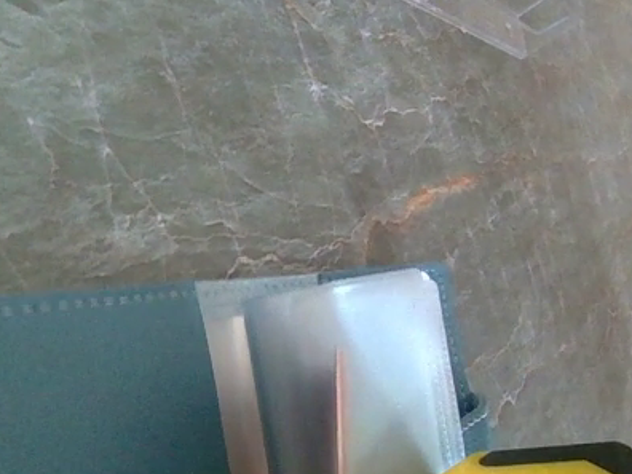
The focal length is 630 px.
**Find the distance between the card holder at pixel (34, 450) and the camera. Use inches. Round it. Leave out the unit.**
4

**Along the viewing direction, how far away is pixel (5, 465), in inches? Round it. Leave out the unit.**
4

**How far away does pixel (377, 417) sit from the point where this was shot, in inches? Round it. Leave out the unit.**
6

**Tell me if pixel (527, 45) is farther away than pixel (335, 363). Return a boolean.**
True

